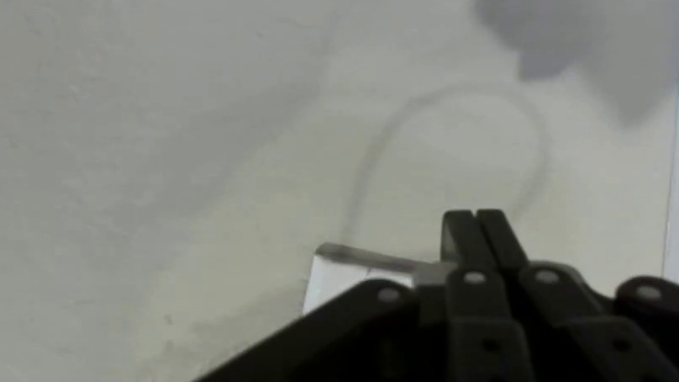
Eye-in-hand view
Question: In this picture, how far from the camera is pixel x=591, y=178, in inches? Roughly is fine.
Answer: Maybe 11 inches.

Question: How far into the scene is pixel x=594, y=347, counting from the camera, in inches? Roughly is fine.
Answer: Estimated at 4 inches.

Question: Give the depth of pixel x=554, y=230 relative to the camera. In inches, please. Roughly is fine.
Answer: Close to 11 inches.

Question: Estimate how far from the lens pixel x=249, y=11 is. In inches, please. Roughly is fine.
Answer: Estimated at 11 inches.

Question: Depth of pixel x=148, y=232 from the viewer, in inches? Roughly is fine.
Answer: It's about 10 inches away.

